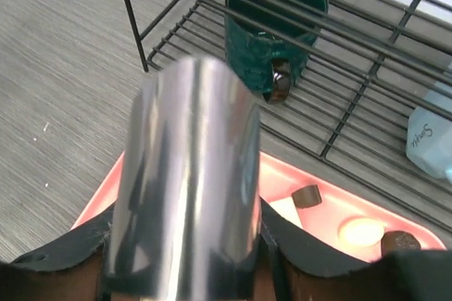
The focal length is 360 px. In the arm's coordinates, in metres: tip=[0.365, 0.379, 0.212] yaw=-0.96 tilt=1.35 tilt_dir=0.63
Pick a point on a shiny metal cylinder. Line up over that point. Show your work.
Shiny metal cylinder: at (187, 217)
Going straight down, the gripper lands at: (193, 198)
Offset right in the image ~ 0.004 m
Offset up in the image ~ -0.027 m
Image right, in the arm's axes = (cos(yaw), sin(yaw)) = (cos(-0.96), sin(-0.96)) = (0.574, -0.819)
Image up, in the arm's axes = (-sin(yaw), cos(yaw)) = (0.819, 0.574)
Move = offset right * image right + offset up * image up = 0.004 * (0.574, -0.819) + (-0.027) * (0.819, 0.574) = (-0.020, -0.019) m
New position = tip + move = (0.365, 0.379) + (-0.020, -0.019) = (0.345, 0.360) m
Distance to move = sqrt((-0.020)**2 + (-0.019)**2) = 0.028 m
Lined up to begin with (within 0.02 m)? 0.028 >= 0.02, so no
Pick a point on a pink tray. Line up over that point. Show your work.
Pink tray: at (280, 178)
Going straight down, the gripper lands at: (193, 198)
Offset right in the image ~ 0.067 m
Offset up in the image ~ 0.086 m
Image right, in the arm's axes = (cos(yaw), sin(yaw)) = (cos(-0.96), sin(-0.96)) = (0.574, -0.819)
Image up, in the arm's axes = (-sin(yaw), cos(yaw)) = (0.819, 0.574)
Move = offset right * image right + offset up * image up = 0.067 * (0.574, -0.819) + 0.086 * (0.819, 0.574) = (0.109, -0.006) m
New position = tip + move = (0.365, 0.379) + (0.109, -0.006) = (0.474, 0.373) m
Distance to move = sqrt(0.109**2 + (-0.006)**2) = 0.109 m
Lined up to begin with (within 0.02 m)? 0.109 >= 0.02, so no
